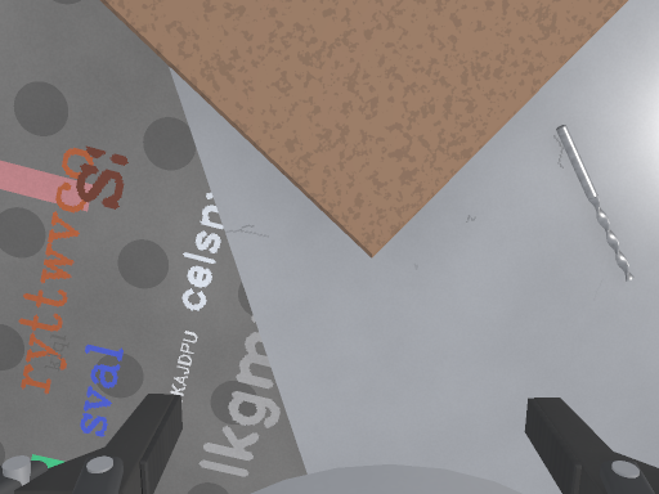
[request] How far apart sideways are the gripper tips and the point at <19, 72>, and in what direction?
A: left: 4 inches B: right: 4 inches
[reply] A
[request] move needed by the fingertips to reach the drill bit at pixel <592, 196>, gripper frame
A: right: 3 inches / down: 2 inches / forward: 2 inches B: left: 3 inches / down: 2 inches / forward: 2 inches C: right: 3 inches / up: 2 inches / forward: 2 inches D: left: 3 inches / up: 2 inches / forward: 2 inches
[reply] C
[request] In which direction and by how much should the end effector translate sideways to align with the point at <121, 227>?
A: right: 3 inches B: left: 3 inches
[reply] B
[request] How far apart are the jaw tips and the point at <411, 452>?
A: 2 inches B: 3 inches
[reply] B
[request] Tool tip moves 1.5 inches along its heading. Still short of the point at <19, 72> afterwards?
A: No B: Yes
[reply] B
